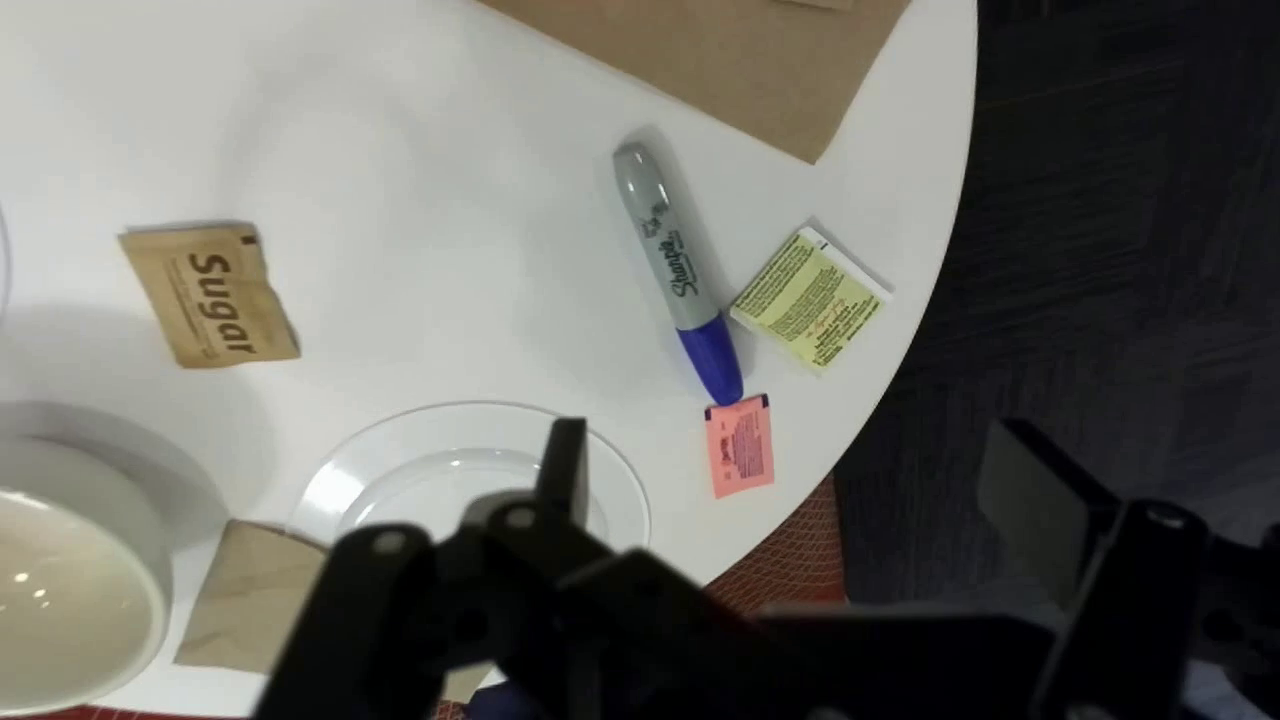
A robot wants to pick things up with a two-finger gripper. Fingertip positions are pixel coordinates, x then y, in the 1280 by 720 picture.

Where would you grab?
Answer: [[662, 332], [729, 301]]

